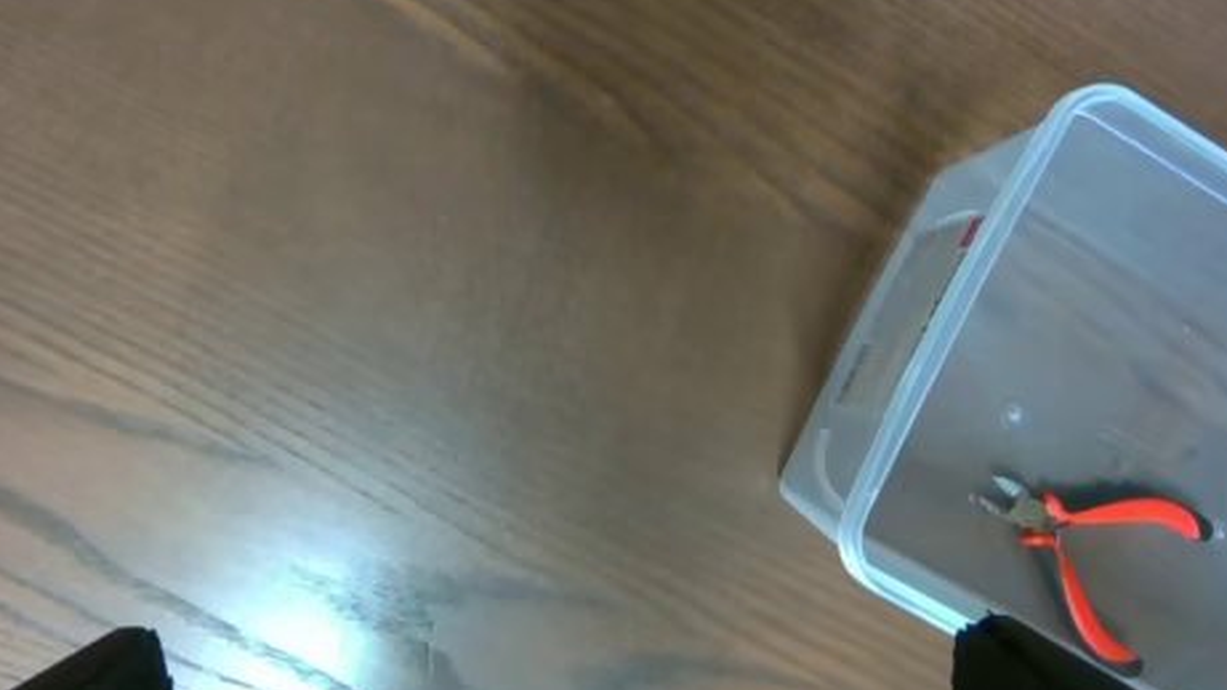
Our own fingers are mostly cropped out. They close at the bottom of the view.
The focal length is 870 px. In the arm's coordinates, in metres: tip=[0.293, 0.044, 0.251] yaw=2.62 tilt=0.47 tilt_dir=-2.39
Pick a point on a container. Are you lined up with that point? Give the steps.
Container: at (1132, 326)
Going straight down, the gripper lands at: (491, 433)
Error right in the picture: about 0.288 m
Error up in the picture: about 0.048 m
Picture right, in the arm's axes = (cos(yaw), sin(yaw)) = (cos(2.62), sin(2.62)) = (-0.867, 0.498)
Picture up, in the arm's axes = (-sin(yaw), cos(yaw)) = (-0.498, -0.867)
Move = error right * picture right + error up * picture up = 0.288 * (-0.867, 0.498) + 0.048 * (-0.498, -0.867) = (-0.274, 0.102) m
New position = tip + move = (0.293, 0.044) + (-0.274, 0.102) = (0.019, 0.146) m
Distance to move = sqrt((-0.274)^2 + 0.102^2) = 0.292 m
Lined up (within 0.02 m)? 0.292 >= 0.02, so no
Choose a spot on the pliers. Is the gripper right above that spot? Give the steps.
Pliers: at (1031, 512)
Going straight down, the gripper lands at: (491, 433)
Error right in the picture: about 0.240 m
Error up in the picture: about -0.036 m
Picture right, in the arm's axes = (cos(yaw), sin(yaw)) = (cos(2.62), sin(2.62)) = (-0.867, 0.498)
Picture up, in the arm's axes = (-sin(yaw), cos(yaw)) = (-0.498, -0.867)
Move = error right * picture right + error up * picture up = 0.240 * (-0.867, 0.498) + (-0.036) * (-0.498, -0.867) = (-0.190, 0.151) m
New position = tip + move = (0.293, 0.044) + (-0.190, 0.151) = (0.103, 0.195) m
Distance to move = sqrt((-0.190)^2 + 0.151^2) = 0.243 m
Lined up (within 0.02 m)? 0.243 >= 0.02, so no
